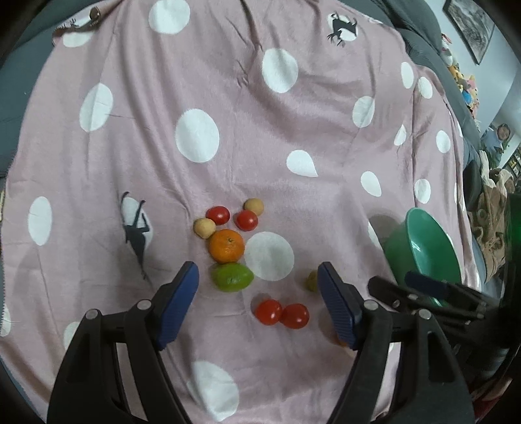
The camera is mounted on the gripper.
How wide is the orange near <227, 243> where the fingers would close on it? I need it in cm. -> The orange near <227, 243>: about 4.1 cm.
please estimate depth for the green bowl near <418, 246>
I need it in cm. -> 32.9 cm or so.
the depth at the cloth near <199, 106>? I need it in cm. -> I'd estimate 22.9 cm.
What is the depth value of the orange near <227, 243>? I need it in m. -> Around 0.217 m.
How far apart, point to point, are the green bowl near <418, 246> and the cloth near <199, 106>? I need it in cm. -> About 48.3 cm.
